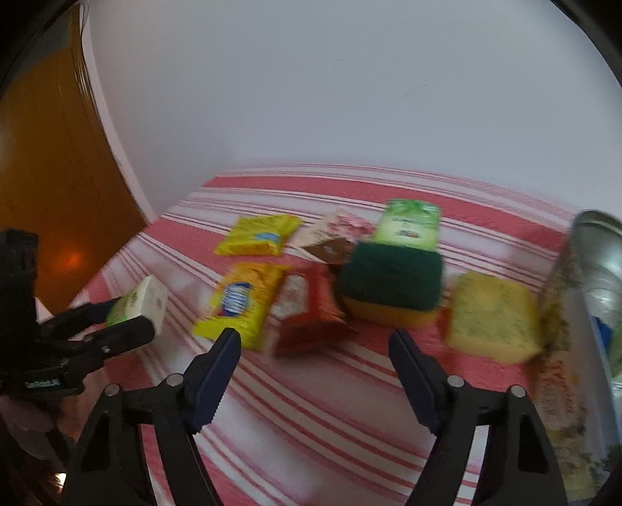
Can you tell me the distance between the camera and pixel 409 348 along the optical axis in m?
0.09

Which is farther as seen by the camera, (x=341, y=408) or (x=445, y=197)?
(x=445, y=197)

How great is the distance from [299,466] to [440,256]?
0.515 ft

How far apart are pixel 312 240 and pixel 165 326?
0.547 feet

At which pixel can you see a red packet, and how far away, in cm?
(306, 311), 14.9 cm

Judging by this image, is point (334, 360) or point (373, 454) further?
point (334, 360)

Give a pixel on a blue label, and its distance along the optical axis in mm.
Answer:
(241, 303), 180 mm

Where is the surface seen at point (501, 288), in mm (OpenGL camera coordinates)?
(130, -17, -122)

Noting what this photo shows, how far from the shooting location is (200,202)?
40.3 cm

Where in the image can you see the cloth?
[311,408]

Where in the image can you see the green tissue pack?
(140, 303)

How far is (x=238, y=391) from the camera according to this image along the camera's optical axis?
135 millimetres

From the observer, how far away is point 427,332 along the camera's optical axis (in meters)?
0.14

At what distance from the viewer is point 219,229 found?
0.989ft

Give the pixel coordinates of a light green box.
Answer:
(409, 223)

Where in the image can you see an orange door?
(39, 155)

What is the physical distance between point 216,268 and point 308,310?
0.431 feet

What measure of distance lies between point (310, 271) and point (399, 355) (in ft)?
0.30

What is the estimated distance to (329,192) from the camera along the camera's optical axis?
30.9cm

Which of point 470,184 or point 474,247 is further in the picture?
point 470,184

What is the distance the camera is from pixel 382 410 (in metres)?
0.11

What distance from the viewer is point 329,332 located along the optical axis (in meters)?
0.14

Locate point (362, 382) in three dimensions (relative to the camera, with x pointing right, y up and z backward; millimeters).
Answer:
(31, -70, -124)
